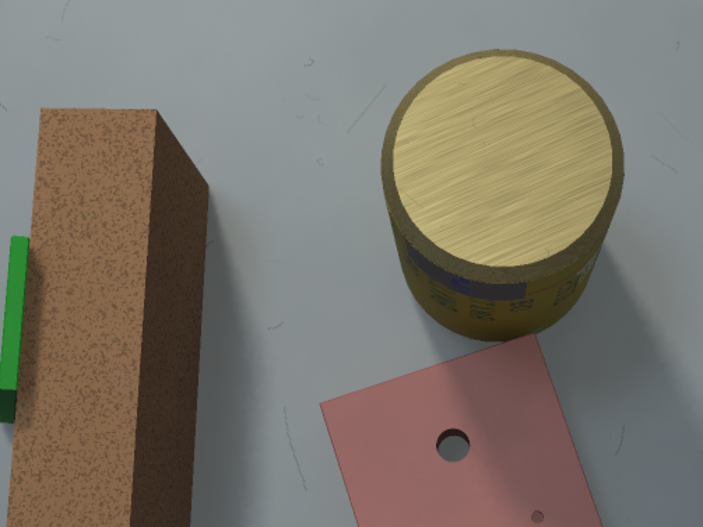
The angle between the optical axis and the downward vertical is 14°.
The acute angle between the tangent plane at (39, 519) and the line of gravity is 90°.
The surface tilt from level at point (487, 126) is 0°.
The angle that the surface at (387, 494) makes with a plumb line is 90°.
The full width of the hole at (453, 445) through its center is 1.2 centimeters.
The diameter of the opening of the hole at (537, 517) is 0.4 centimeters.
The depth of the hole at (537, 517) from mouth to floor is 0.5 centimeters.
